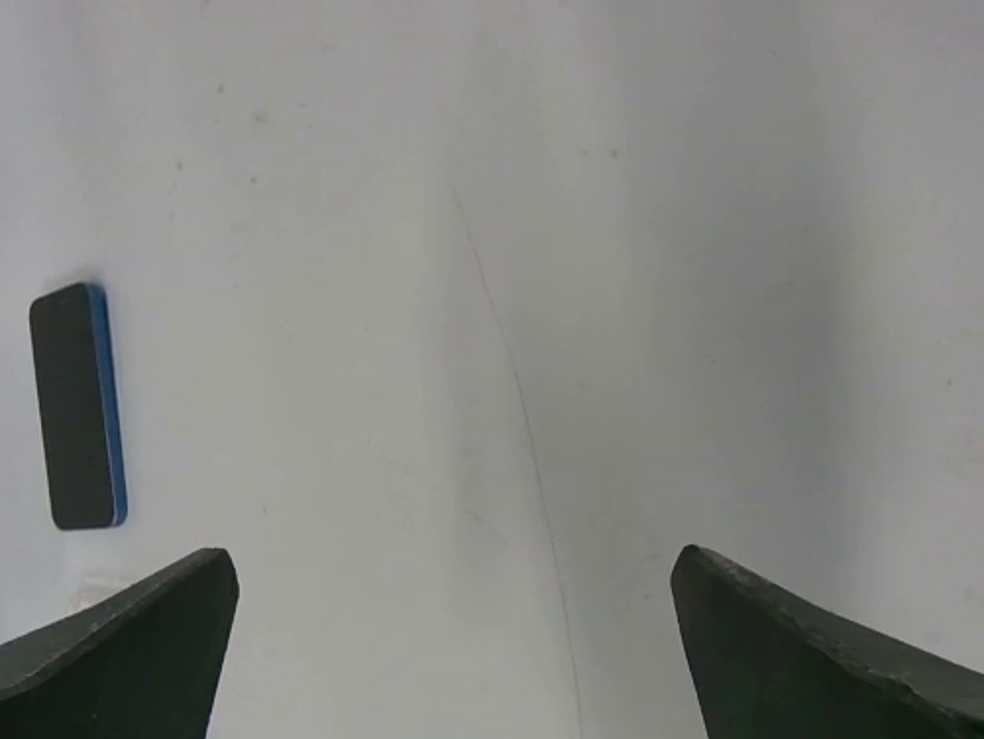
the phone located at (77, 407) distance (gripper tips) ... 15.5in
